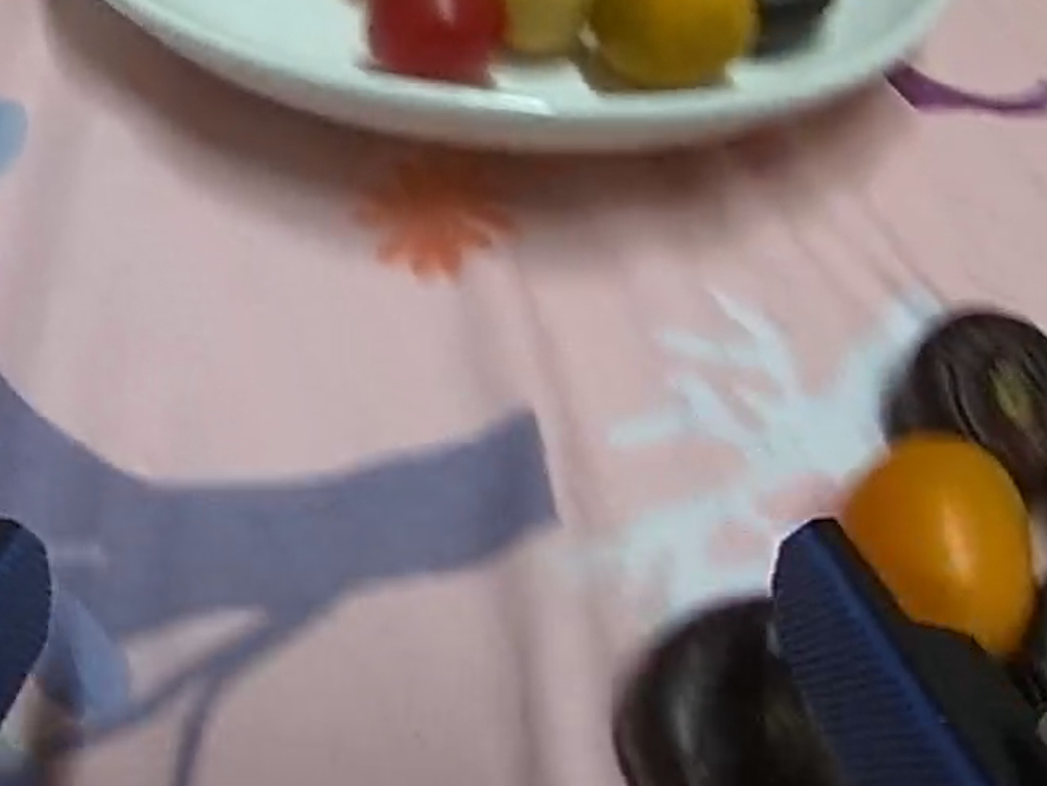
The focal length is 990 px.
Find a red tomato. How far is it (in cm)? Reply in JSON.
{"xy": [438, 15], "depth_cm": 19.3}
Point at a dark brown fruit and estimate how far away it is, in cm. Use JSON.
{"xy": [990, 376], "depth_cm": 15.8}
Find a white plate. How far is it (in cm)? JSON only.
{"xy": [250, 0], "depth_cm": 23.8}
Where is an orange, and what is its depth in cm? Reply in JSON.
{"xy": [937, 514], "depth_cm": 12.8}
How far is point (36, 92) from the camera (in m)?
0.220
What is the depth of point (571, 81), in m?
0.219
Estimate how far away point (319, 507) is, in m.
0.159
